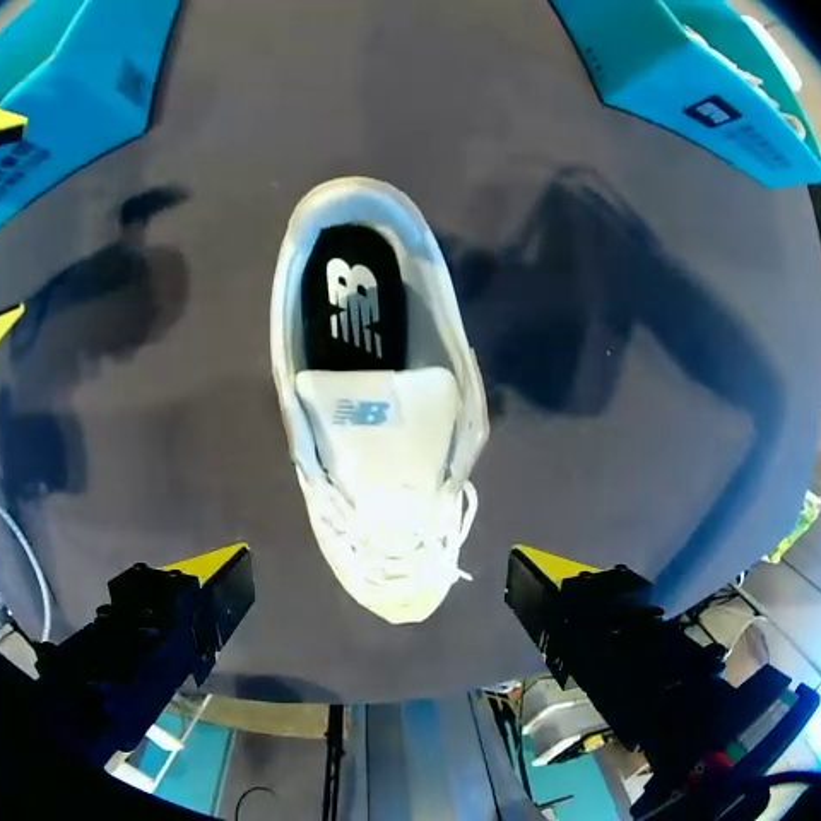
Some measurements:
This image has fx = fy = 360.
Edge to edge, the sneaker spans 8.7 cm.
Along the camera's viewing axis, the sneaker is 15.2 cm out.
